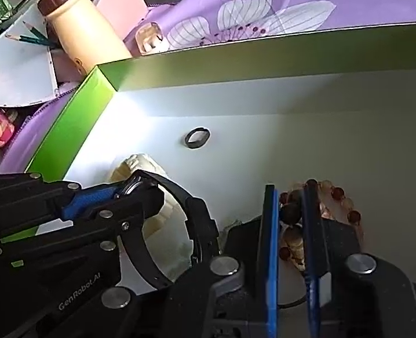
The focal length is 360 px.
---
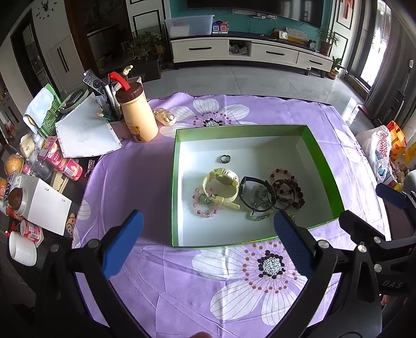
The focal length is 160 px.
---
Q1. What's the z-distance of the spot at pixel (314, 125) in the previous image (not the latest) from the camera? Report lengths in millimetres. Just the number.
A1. 247

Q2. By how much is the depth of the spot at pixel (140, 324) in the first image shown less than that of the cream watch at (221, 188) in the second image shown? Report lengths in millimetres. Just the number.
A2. 222

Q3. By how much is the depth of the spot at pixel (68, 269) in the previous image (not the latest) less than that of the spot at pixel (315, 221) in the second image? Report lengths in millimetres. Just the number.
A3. 112

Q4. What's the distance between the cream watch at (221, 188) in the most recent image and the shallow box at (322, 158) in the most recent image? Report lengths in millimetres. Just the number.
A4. 207

